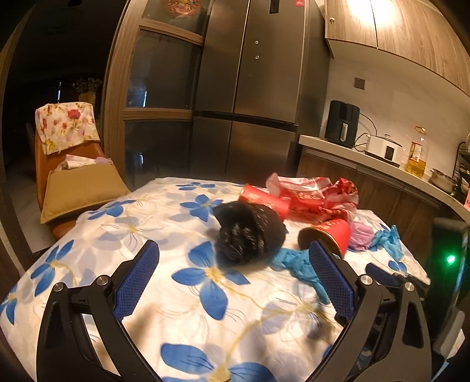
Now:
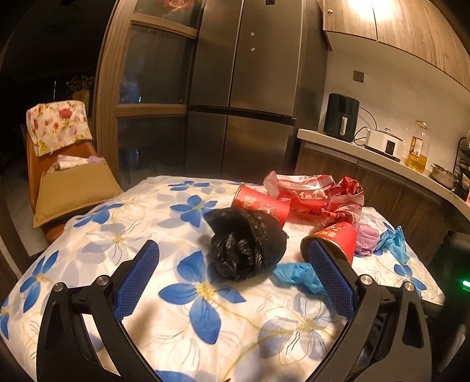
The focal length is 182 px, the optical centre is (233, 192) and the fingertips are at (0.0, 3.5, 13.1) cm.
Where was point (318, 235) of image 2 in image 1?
[313, 228]
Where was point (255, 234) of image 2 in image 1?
[258, 222]
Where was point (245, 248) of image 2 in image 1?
[249, 235]
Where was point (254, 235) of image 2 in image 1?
[257, 223]
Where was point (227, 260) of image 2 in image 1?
[234, 245]
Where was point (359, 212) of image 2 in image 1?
[354, 210]
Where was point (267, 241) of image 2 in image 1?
[268, 229]
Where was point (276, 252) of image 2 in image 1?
[277, 239]
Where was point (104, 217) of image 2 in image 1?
[117, 211]
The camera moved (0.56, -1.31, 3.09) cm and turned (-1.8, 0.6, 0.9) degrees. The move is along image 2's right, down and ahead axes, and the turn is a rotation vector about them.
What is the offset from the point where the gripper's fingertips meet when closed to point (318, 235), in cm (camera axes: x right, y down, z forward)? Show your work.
In image 1: (313, 228)
Lens distortion: too large to triangulate
Depth ≈ 21.1 cm
Right of the camera ≈ 10.9 cm
Down from the camera ≈ 5.6 cm
Offset = (right, down, depth) − fingertips = (10.9, 5.6, 21.1) − (0.0, 3.5, 13.1) = (10.9, 2.1, 8.0) cm
Is that point where the fingertips would close? no
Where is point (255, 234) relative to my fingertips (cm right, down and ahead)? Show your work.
In image 1: (258, 222)
Lens distortion: small
Without the rotation = (258, 222) rotated by (1.8, -0.6, -0.9) degrees = (256, 216)
Parallax in y = 216 − 234 = -18 px
Pixels from centre = 216 − 192 = 24 px
Depth = (focal length × move down − pixels from centre × move ahead) ÷ parallax = (182 × (-1.31) − 24 × 3.09) ÷ (-18) = (-238.42 − 74.16) ÷ (-18) = -312.58 ÷ (-18) = 17.4 cm
Right of the camera = (x − centre x) × depth ÷ focal length = (255 − 233) × 17.4 ÷ 182 = 2.1 cm
Down from the camera = (y − centre y) × depth ÷ focal length = (234 − 192) × 17.4 ÷ 182 = 4.0 cm
Offset = (right, down, depth) − fingertips = (2.1, 4.0, 17.4) − (0.0, 3.5, 13.1) = (2.1, 0.5, 4.3) cm
Is that point where the fingertips would close? no
